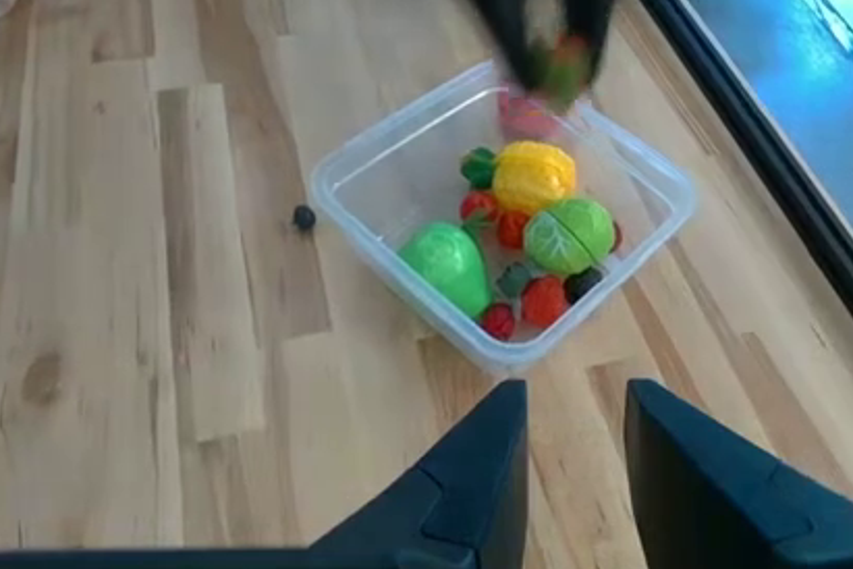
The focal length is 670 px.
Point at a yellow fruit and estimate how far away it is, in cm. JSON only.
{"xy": [534, 167], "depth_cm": 41.6}
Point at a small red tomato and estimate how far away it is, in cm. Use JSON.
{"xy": [511, 227], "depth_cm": 42.0}
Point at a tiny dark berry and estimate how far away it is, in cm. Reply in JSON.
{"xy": [297, 221], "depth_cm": 43.3}
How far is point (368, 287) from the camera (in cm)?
41.6
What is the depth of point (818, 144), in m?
1.970
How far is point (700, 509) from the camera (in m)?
0.072
